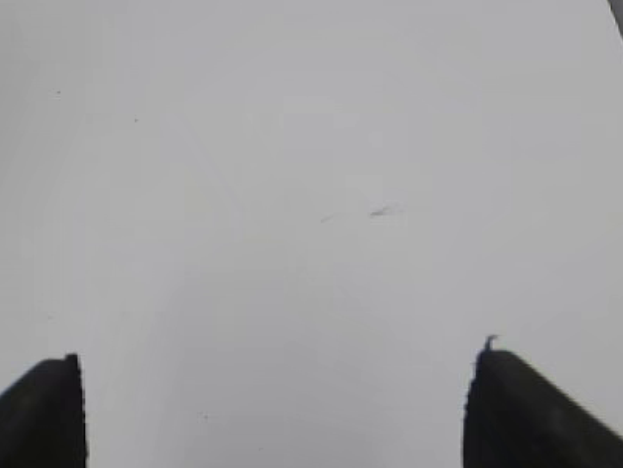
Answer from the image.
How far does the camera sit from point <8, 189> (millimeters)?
388 millimeters
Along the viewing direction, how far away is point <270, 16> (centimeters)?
48.0 centimeters
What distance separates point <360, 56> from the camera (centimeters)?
47.0 centimeters
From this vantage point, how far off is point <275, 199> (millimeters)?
405 millimeters
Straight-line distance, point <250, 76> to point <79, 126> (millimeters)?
103 millimeters
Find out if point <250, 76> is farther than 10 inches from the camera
yes
